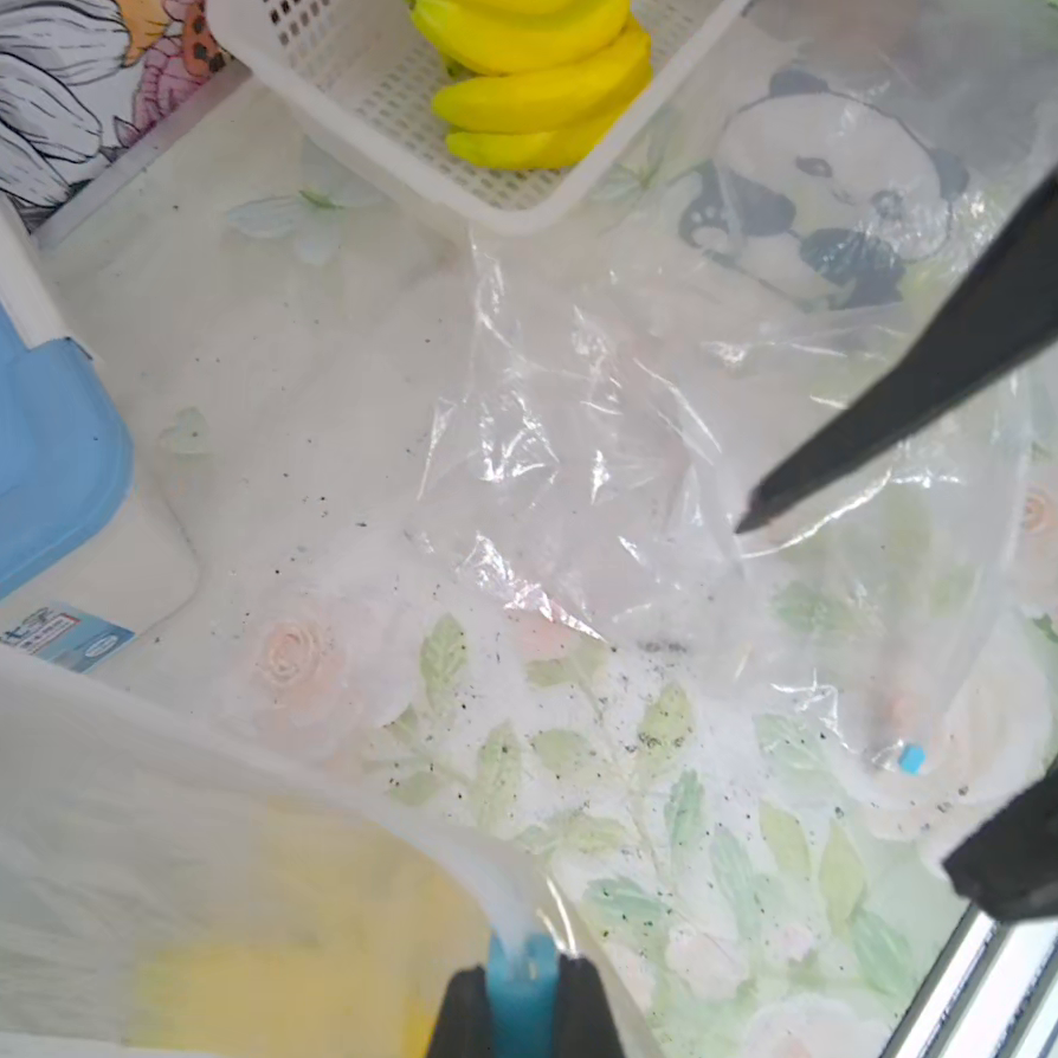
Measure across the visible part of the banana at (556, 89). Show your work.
True span: about 13.8 cm
Endpoints: (452, 126), (650, 57)
Span in pixels = sqrt((650 - 452)^2 + (126 - 57)^2) = 210 px
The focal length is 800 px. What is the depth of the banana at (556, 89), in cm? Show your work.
Distance = focal length * true span / span in pixels = 800 * 13.8 / 210 = 52.6 cm
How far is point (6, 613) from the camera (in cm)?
36.2
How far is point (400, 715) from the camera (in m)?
0.469
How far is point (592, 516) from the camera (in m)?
0.505
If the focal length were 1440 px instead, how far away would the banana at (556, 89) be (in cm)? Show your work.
Distance = focal length * true span / span in pixels = 1440 * 13.8 / 210 = 94.6 cm
